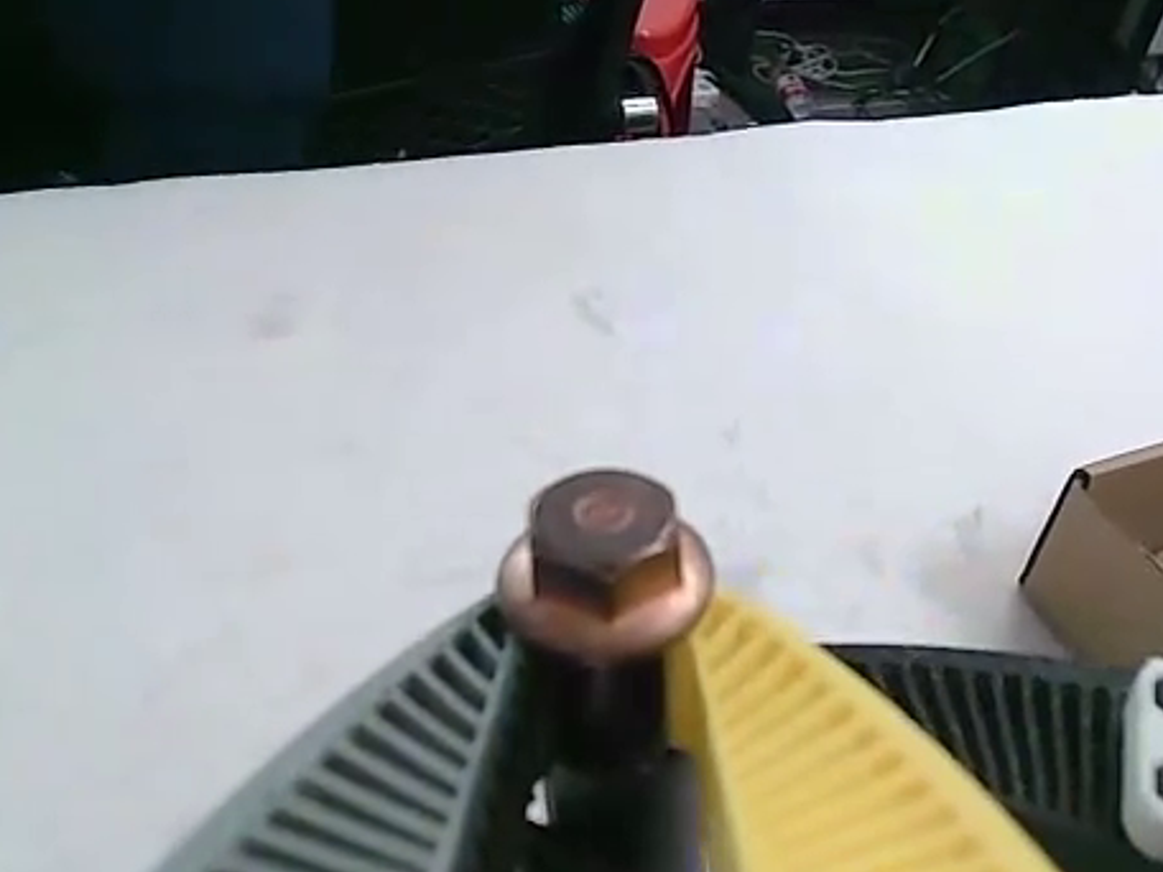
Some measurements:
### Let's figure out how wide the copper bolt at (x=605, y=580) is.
~1.8 cm.

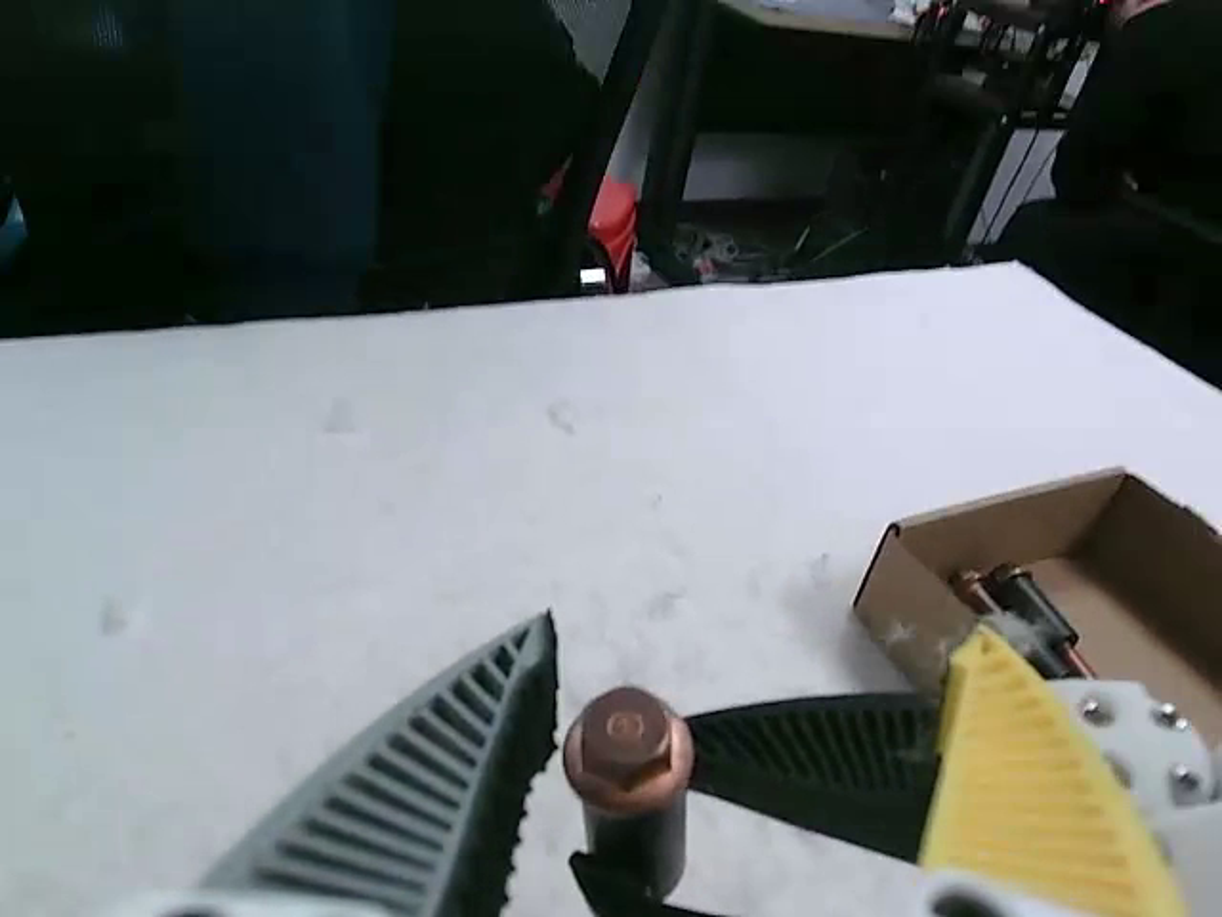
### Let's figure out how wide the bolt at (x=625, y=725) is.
~1.4 cm.

